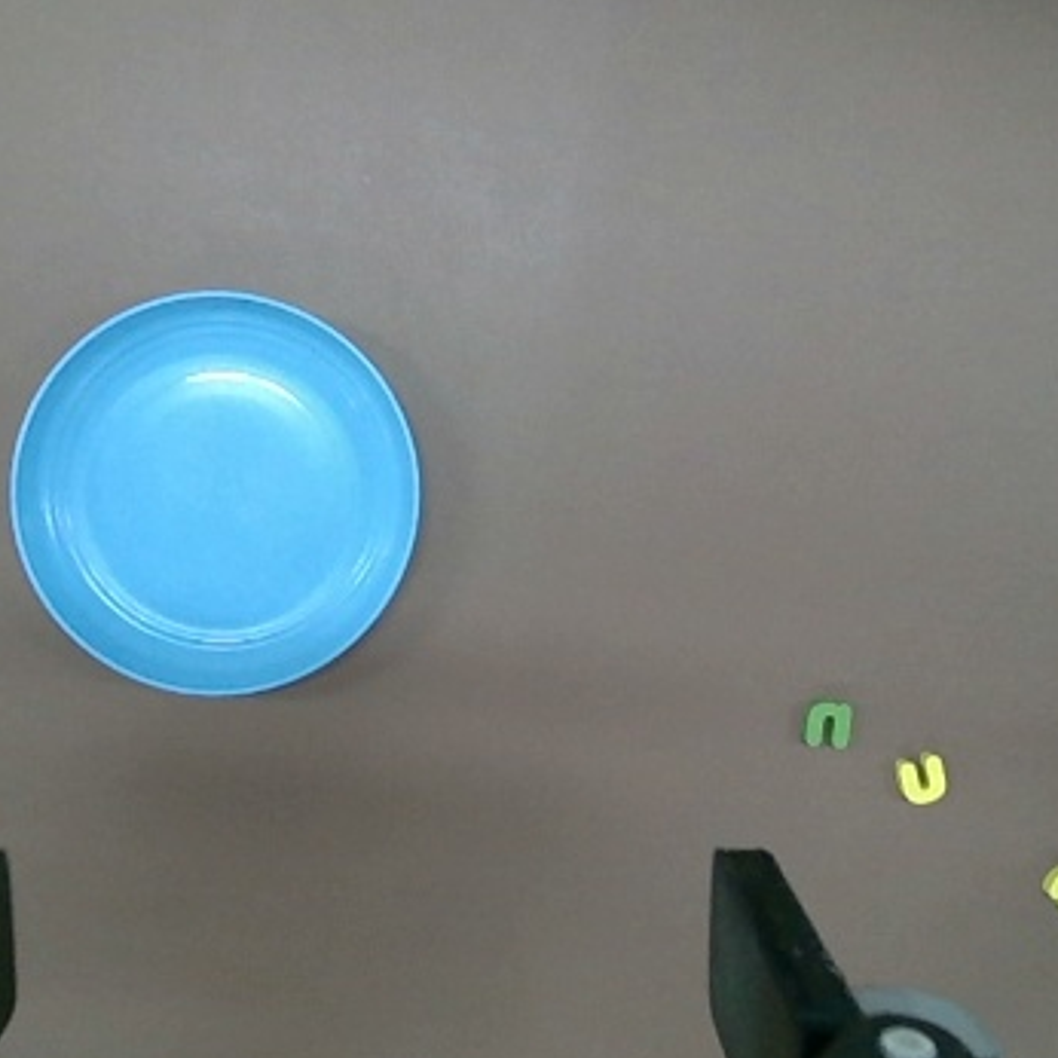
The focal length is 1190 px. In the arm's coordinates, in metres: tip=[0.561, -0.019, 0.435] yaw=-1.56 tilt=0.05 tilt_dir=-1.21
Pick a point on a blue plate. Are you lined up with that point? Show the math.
Blue plate: pixel (218, 457)
Where the gripper would land: (380, 491)
Gap right in the image ≈ -0.081 m
Gap up in the image ≈ 0.018 m
Image right, in the arm's axes = (cos(yaw), sin(yaw)) = (cos(-1.56), sin(-1.56)) = (0.011, -1.000)
Image up, in the arm's axes = (-sin(yaw), cos(yaw)) = (1.000, 0.011)
Move = gap right × image right + gap up × image up = -0.081 × (0.011, -1.000) + 0.018 × (1.000, 0.011) = (0.017, 0.081) m
Target = tip + move = (0.561, -0.019) + (0.017, 0.081) = (0.578, 0.062) m
Distance to move = √(0.017² + 0.081²) = 0.083 m
Lined up (within 0.02 m)? 0.083 ≥ 0.02, so no
